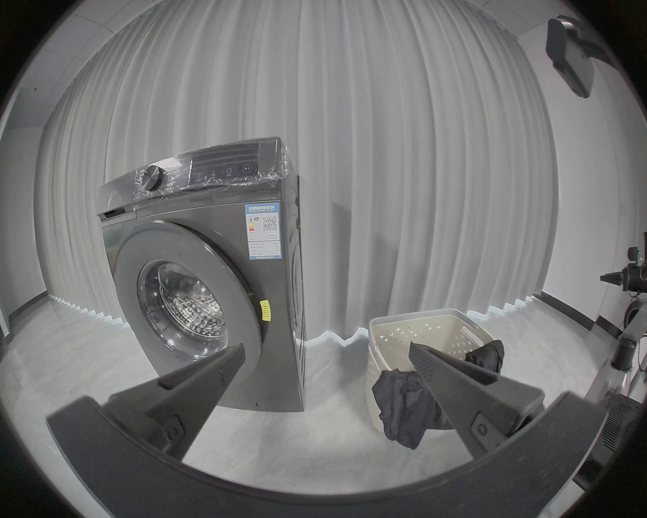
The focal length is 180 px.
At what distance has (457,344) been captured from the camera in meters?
0.53

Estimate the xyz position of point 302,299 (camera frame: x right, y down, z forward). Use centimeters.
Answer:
(-9.2, 17.9, 76.3)

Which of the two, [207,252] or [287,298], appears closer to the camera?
[207,252]

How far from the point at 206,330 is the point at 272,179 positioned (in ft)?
1.65

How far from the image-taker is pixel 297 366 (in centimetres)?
44.4

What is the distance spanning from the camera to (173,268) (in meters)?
0.40

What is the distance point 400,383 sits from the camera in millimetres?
307

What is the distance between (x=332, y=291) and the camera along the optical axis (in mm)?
915

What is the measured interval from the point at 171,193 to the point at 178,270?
22.9 centimetres

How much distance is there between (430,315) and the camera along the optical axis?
22.66 inches

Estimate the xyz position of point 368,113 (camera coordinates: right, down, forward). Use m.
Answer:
(0.206, -0.657, 0.637)

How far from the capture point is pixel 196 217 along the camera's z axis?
313mm

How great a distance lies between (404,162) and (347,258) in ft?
1.65

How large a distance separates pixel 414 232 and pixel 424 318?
0.44 meters

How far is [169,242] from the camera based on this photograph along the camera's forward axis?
28.9 cm

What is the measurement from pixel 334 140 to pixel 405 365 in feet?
3.35

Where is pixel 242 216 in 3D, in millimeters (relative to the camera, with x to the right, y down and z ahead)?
(-159, -83, 322)

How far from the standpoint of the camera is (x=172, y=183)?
0.28m

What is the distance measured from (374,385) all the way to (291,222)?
0.46 m

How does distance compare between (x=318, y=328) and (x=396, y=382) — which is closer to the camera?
(x=396, y=382)

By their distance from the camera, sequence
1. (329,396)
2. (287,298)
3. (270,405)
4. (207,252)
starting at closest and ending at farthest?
(207,252)
(287,298)
(270,405)
(329,396)

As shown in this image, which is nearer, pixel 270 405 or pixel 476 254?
pixel 270 405

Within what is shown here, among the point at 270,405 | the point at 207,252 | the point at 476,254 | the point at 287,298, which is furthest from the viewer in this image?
the point at 476,254
